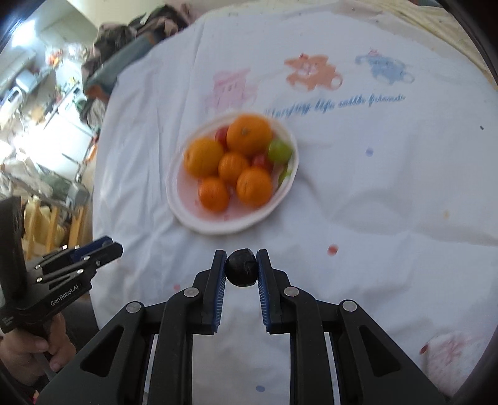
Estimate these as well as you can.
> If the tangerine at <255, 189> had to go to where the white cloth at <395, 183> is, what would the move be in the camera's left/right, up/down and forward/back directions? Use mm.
right by 168, up by 8 and back by 40
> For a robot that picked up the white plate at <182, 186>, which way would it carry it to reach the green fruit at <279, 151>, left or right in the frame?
right
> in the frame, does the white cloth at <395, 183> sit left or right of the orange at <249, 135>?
right
